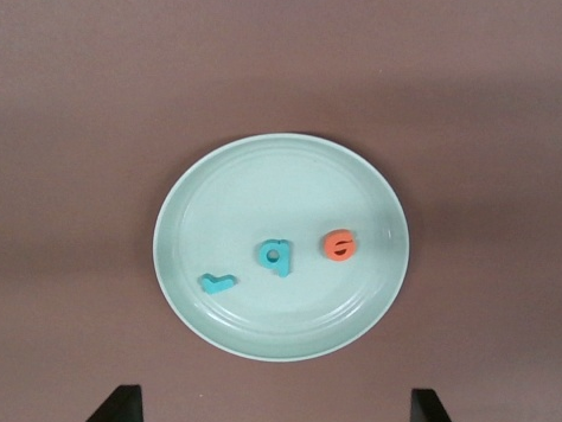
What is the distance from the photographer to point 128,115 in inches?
13.59

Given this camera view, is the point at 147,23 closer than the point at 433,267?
Yes

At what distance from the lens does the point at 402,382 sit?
436 mm

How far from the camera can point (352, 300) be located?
392mm

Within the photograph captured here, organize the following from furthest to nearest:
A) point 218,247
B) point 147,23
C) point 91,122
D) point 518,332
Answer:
point 518,332 > point 218,247 > point 91,122 > point 147,23

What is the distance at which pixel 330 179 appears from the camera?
357mm

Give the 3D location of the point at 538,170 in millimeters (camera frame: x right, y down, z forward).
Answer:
(208, -33, 357)

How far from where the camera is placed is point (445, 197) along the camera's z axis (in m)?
0.366

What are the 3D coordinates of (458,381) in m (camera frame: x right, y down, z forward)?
(0.176, 0.169, 0.435)

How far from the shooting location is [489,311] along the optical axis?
0.405 meters

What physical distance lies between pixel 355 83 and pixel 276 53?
0.060m

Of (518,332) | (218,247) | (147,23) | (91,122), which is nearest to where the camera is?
(147,23)

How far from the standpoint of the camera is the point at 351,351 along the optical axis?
1.386 feet

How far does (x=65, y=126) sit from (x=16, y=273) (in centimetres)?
13.8

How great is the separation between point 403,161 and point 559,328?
23.3cm

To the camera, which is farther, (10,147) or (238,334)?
(238,334)

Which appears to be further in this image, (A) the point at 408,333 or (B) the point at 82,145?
(A) the point at 408,333

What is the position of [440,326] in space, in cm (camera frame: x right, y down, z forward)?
(14.8, 10.7, 41.2)

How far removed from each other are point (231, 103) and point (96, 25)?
10.2 centimetres

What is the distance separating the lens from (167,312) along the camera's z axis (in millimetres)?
408

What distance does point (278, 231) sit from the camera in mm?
374

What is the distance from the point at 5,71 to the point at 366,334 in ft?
1.158

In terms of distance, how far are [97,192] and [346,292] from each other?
0.218m
